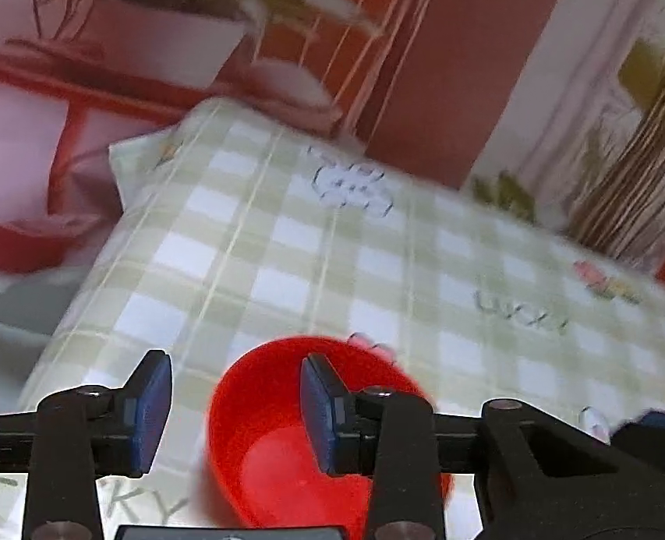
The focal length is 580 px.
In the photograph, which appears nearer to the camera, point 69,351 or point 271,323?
point 69,351

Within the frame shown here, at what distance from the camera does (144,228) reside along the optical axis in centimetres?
35.5

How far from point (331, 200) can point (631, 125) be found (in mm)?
307

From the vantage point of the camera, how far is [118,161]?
52.7 cm

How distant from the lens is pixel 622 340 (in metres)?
0.445

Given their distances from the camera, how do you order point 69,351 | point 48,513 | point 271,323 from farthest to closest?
1. point 271,323
2. point 69,351
3. point 48,513

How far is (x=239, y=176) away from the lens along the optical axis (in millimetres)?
427

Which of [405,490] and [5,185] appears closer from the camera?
[405,490]

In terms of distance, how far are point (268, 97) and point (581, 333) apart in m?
0.345

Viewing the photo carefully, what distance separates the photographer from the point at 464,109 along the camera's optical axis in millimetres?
512

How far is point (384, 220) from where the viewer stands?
45.0cm

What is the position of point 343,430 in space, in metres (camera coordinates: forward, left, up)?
(0.101, -0.003, -0.028)

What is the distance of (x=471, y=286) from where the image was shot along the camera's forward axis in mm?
426

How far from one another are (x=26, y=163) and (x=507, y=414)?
1.829ft

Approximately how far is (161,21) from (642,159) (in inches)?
18.79

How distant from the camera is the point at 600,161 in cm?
52.7

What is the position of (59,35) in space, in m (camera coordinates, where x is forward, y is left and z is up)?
(0.456, 0.244, 0.215)

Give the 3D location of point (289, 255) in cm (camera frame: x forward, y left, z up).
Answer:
(38.1, 2.8, 0.9)

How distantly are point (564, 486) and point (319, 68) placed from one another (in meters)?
0.473

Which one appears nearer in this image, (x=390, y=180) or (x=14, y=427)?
(x=14, y=427)

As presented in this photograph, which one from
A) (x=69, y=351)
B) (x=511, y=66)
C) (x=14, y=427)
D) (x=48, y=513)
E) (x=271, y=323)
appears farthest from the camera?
(x=511, y=66)

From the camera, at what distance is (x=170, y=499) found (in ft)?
0.765

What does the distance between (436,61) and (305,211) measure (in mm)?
187
